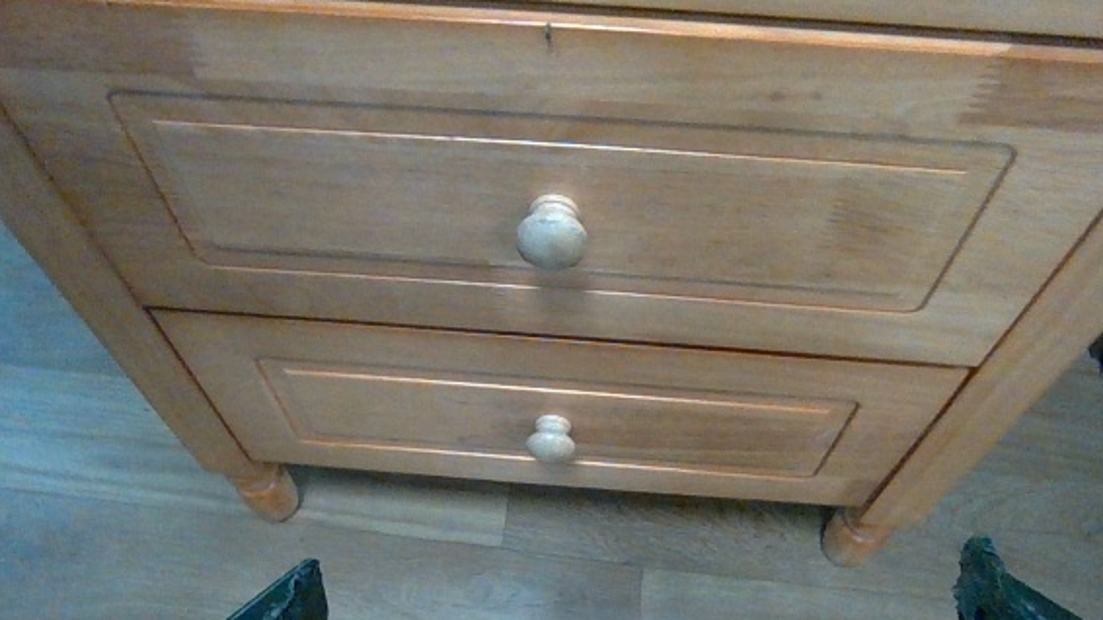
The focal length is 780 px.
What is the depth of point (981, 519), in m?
0.600
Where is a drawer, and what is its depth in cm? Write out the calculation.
Location: (694, 422)
Endpoints: (204, 386), (917, 438)
Size in the image = √((917 - 204)² + (438 - 386)²) = 715 px
Real size ≈ 37.8 cm
Depth = focal length × real size / size in the image = 780 × 37.8 / 715 = 41.2 cm
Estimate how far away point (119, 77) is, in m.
0.251
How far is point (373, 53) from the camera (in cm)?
23.8
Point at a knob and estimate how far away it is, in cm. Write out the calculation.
Location: (552, 236)
Endpoints: (551, 195), (551, 270)
Size in the image = 270 - 195 = 75 px
Real size ≈ 2.7 cm
Depth = focal length × real size / size in the image = 780 × 2.7 / 75 = 28.1 cm
